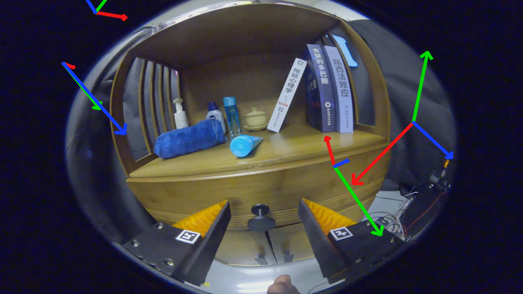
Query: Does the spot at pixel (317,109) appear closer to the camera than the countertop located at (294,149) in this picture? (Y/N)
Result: N
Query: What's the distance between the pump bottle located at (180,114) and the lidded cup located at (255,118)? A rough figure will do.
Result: 263 mm
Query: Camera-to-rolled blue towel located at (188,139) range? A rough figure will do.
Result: 251 mm
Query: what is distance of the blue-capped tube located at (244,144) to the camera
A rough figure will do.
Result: 183 mm
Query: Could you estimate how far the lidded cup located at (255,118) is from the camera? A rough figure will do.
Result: 390 mm
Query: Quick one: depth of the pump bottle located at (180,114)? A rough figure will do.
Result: 372 mm
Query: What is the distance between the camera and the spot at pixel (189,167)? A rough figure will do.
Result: 182 mm
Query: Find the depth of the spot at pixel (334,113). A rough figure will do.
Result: 262 mm
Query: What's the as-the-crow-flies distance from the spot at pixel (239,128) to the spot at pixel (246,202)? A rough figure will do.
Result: 315 mm
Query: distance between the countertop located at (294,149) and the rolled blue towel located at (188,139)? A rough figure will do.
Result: 215 mm
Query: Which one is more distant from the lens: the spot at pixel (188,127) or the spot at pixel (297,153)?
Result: The spot at pixel (188,127)
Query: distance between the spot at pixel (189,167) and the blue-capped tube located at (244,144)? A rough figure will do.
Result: 96 mm
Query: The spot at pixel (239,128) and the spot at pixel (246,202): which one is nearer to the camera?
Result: The spot at pixel (246,202)
